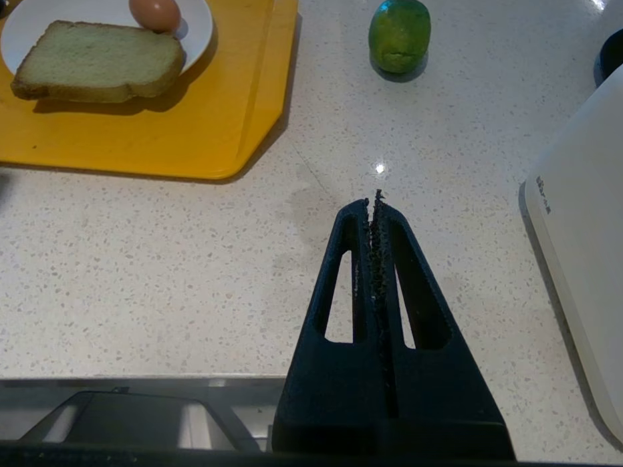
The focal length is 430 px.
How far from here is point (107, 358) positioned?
31.1 cm

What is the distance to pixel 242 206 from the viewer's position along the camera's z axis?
14.67 inches

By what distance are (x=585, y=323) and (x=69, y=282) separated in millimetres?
385

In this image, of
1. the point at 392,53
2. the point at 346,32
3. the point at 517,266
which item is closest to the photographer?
the point at 517,266

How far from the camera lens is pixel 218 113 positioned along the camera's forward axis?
16.60 inches

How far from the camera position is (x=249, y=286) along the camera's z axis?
0.339 meters

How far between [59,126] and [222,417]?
30.4cm

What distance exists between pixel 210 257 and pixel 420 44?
0.937 ft

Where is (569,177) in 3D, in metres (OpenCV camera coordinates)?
(0.189, -0.041, 0.305)

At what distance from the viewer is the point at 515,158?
409 millimetres

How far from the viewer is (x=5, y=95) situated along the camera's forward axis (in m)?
0.422

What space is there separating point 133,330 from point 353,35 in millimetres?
382

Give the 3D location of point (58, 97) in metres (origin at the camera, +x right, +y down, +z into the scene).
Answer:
(-0.226, -0.121, 0.391)

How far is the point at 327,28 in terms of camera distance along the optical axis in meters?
0.489

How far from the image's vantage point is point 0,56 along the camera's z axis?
445mm

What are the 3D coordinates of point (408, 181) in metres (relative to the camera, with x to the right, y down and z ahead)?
(0.090, -0.048, 0.392)

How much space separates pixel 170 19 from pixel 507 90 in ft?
1.174

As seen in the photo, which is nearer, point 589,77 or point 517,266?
point 517,266

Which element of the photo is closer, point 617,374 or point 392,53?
point 617,374

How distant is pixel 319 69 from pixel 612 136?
290mm

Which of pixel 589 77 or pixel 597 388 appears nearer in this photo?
pixel 597 388

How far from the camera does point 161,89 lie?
396 millimetres

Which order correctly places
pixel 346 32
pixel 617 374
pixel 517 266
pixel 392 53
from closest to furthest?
pixel 617 374, pixel 517 266, pixel 392 53, pixel 346 32
